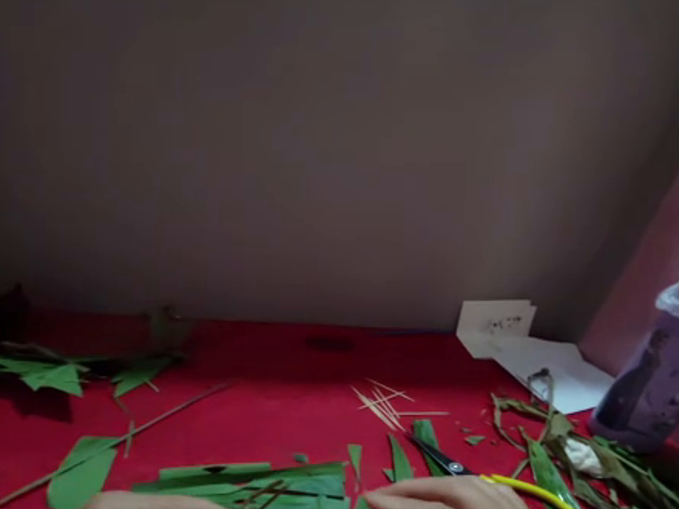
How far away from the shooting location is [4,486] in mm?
306

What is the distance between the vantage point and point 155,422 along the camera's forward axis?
1.274 ft

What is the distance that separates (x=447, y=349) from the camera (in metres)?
0.587

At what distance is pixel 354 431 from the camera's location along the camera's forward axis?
1.305 feet

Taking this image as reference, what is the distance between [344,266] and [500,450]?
1.215ft

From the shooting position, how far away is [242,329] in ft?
1.870

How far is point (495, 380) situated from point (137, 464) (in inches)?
14.28

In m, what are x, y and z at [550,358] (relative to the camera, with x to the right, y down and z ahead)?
(0.259, 0.169, 0.556)

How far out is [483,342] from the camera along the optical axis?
1.991 ft

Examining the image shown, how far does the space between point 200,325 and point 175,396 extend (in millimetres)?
145

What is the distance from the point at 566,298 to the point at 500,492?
465mm

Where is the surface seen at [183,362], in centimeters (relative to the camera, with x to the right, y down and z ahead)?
(-15.6, 14.7, 47.8)

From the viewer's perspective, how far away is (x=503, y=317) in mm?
636

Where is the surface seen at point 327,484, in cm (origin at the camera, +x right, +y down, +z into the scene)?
(-0.8, 22.6, 32.6)

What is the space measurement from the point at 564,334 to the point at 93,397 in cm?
57.2

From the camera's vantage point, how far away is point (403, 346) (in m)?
0.594

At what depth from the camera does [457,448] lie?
39.1 centimetres

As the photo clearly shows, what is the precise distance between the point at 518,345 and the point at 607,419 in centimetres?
19.4
